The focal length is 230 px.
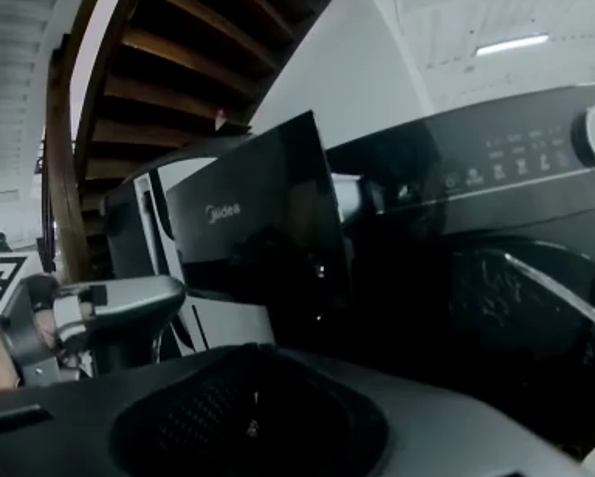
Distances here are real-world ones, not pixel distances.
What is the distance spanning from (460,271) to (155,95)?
162.4cm

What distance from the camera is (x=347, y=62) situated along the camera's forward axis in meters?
1.550

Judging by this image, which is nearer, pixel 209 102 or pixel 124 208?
pixel 124 208

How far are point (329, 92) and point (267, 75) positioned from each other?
22.10 inches

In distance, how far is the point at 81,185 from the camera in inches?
42.43

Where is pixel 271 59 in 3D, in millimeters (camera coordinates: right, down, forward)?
(-164, -1456, 1605)

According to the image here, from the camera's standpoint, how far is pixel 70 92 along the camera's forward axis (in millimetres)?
934

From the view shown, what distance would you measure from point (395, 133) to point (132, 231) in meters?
0.779

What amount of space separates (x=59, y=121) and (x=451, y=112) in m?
1.931

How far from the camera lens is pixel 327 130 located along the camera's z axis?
174.2 centimetres

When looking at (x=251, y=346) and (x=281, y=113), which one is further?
(x=281, y=113)

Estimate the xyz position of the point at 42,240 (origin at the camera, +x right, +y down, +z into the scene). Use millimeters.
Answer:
(-2823, 54, 1697)

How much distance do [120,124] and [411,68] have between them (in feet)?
7.060

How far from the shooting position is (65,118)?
961 millimetres

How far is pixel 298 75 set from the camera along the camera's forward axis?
1.676 m

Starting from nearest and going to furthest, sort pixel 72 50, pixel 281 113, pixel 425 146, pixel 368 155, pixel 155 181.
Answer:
1. pixel 425 146
2. pixel 368 155
3. pixel 155 181
4. pixel 72 50
5. pixel 281 113

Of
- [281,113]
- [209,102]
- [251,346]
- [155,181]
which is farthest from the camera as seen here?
[281,113]

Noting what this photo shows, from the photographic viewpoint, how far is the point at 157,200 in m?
0.612

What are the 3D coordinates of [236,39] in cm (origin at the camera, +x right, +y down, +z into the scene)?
(-35.3, -129.9, 119.4)

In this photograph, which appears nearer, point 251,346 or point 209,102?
point 251,346

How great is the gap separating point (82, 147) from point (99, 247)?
1003 millimetres

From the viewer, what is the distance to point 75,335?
111 mm

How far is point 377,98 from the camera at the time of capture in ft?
5.164
